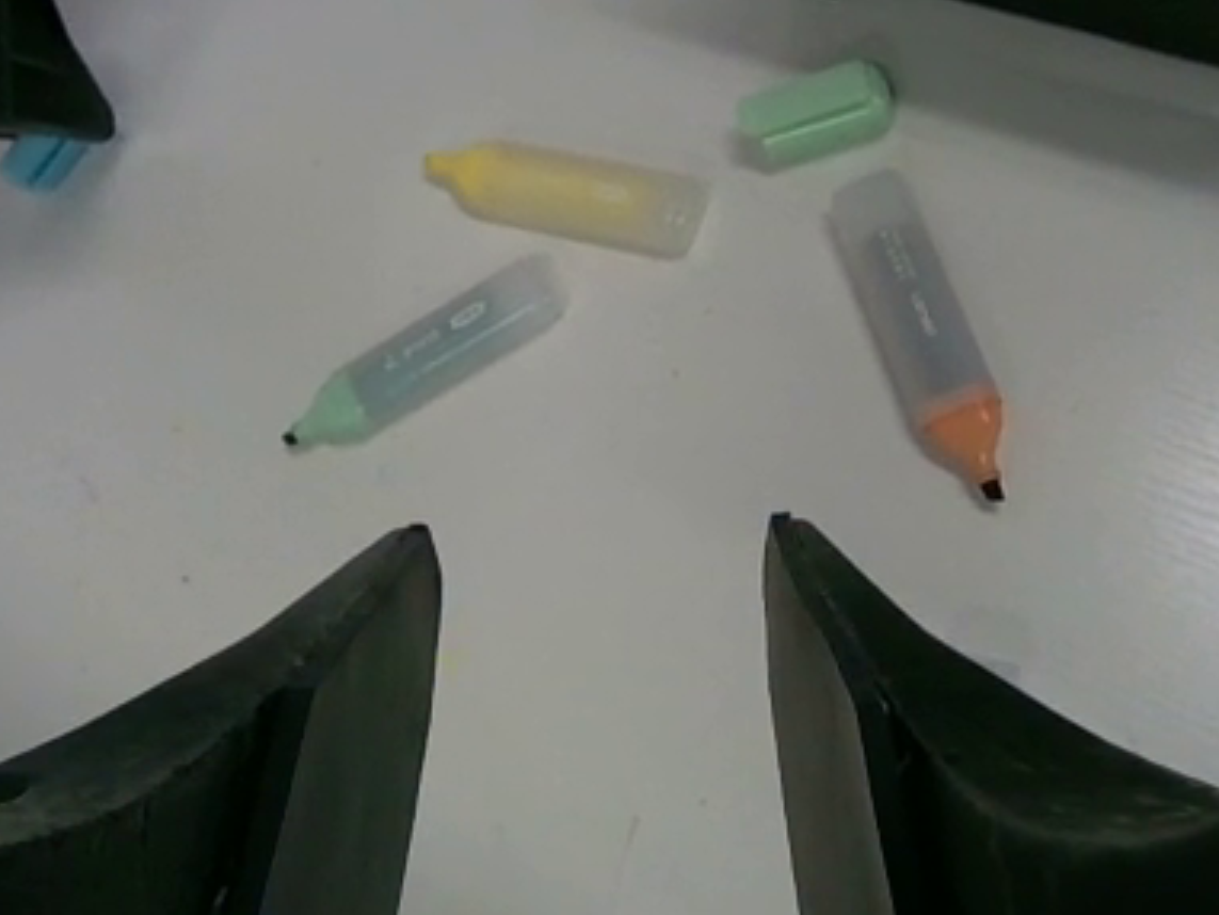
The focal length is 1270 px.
In normalised coordinates running from -1 at the right edge to +1 at the left edge, is the green cap at x=833, y=110's horizontal coordinate positive or negative?
a) negative b) positive
a
If this image were projected onto a thin translucent screen, which side of the yellow marker at x=519, y=187 would the orange-tipped marker at x=932, y=356 seem to be on, right or left, to someone standing behind the screen?
a) right b) left
b
Using column numbers that increase to the right, is the column of the yellow marker at x=519, y=187 the bigger number compared with the green cap at x=833, y=110?
a) no b) yes
a
